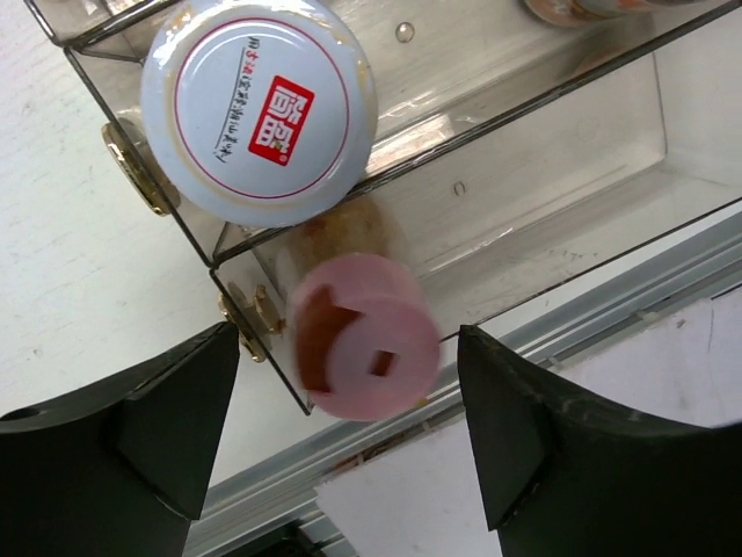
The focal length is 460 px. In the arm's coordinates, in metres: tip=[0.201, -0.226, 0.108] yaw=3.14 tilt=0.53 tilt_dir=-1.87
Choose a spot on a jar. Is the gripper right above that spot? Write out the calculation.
Jar: at (364, 331)
Where the gripper would land: (345, 334)
Error right in the image ≈ 0.004 m
Error up in the image ≈ 0.007 m
Image right, in the arm's axes = (cos(yaw), sin(yaw)) = (cos(3.14), sin(3.14)) = (-1.000, 0.002)
Image up, in the arm's axes = (-sin(yaw), cos(yaw)) = (-0.002, -1.000)
Move = error right * image right + error up * image up = 0.004 * (-1.000, 0.002) + 0.007 * (-0.002, -1.000) = (-0.004, -0.007) m
Goal = tip + move = (0.201, -0.226) + (-0.004, -0.007) = (0.197, -0.233) m
Length of the move = sqrt((-0.004)^2 + (-0.007)^2) = 0.008 m
Lined up (within 0.02 m)? 0.008 < 0.02, so yes
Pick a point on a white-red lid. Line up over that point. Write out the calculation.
White-red lid: at (259, 98)
Where the gripper would land: (345, 334)
Error right in the image ≈ -0.022 m
Error up in the image ≈ 0.072 m
Image right, in the arm's axes = (cos(yaw), sin(yaw)) = (cos(3.14), sin(3.14)) = (-1.000, 0.002)
Image up, in the arm's axes = (-sin(yaw), cos(yaw)) = (-0.002, -1.000)
Move = error right * image right + error up * image up = -0.022 * (-1.000, 0.002) + 0.072 * (-0.002, -1.000) = (0.022, -0.072) m
Goal = tip + move = (0.201, -0.226) + (0.022, -0.072) = (0.223, -0.298) m
Length of the move = sqrt(0.022^2 + (-0.072)^2) = 0.075 m
Lined up before the move (within 0.02 m)? 0.075 >= 0.02, so no
